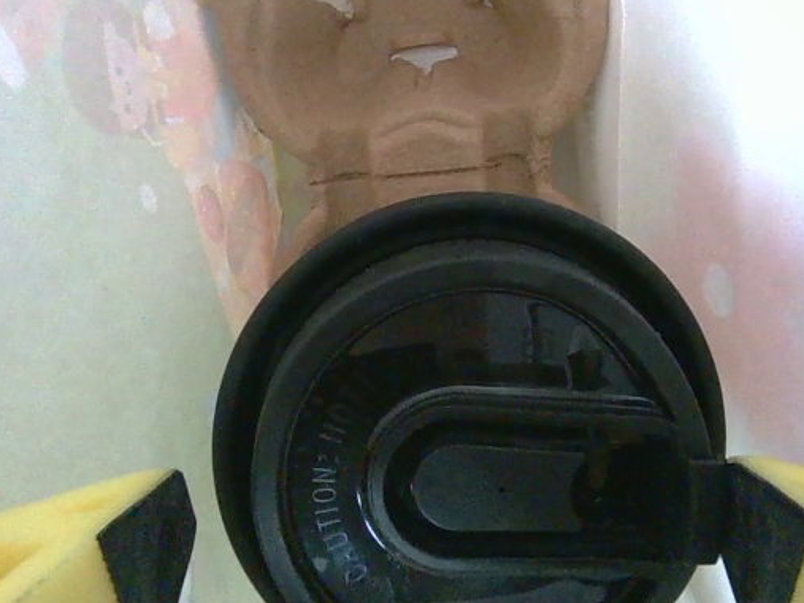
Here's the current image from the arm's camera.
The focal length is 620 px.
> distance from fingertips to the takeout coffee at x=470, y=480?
0.3 cm
